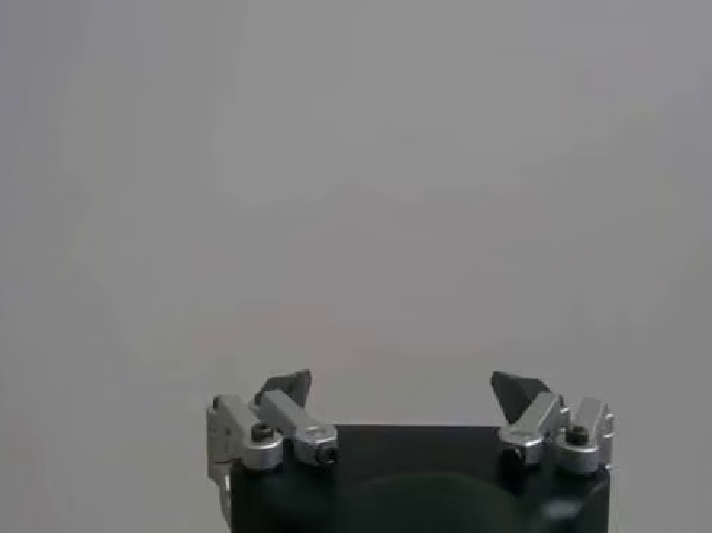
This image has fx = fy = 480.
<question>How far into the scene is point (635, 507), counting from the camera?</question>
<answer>59.1 cm</answer>
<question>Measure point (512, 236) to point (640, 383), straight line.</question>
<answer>25.7 cm</answer>
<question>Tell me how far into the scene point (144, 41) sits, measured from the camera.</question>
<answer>68.9 cm</answer>
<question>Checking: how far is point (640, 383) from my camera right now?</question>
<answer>60.4 cm</answer>
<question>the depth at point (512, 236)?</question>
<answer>61.7 cm</answer>
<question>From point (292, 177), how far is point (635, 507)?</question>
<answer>62.8 cm</answer>
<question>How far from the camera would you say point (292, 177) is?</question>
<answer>65.2 cm</answer>
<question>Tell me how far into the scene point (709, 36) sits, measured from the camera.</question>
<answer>59.6 cm</answer>
